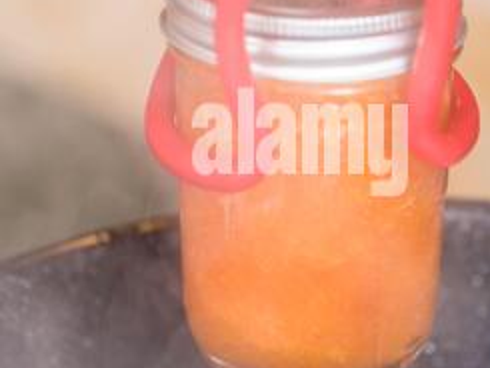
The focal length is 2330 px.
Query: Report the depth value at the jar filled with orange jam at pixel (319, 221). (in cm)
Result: roughly 57.1cm
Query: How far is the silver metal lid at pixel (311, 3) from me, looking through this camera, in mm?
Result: roughly 565mm
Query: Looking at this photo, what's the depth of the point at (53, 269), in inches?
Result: roughly 28.6in
